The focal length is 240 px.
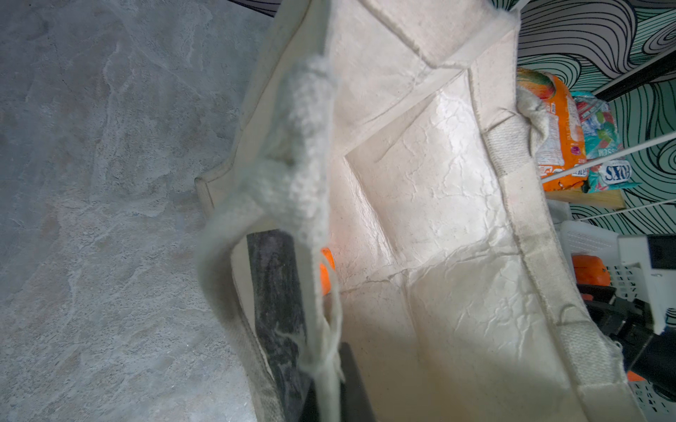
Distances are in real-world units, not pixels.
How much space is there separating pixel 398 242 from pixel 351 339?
0.347 ft

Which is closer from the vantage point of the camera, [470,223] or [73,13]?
[470,223]

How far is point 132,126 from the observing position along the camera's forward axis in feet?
0.944

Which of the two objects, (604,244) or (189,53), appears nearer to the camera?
(189,53)

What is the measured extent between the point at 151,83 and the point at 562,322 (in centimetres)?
51.2

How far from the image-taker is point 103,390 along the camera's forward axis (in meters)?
0.225

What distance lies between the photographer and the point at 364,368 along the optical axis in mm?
235

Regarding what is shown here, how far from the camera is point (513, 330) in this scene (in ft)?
0.724

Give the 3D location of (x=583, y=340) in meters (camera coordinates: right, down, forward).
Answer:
(0.207, 0.096, 0.194)

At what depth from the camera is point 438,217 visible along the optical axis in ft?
0.767

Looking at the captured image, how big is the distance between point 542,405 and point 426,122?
9.57 inches

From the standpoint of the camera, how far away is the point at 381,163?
0.221 meters

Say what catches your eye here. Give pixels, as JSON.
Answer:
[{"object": "orange", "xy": [324, 270]}]

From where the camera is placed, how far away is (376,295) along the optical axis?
265mm

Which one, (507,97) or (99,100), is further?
(99,100)

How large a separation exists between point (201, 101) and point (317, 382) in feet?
1.214

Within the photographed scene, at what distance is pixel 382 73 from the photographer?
0.390 feet

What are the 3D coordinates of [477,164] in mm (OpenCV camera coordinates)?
(126, -42, 206)
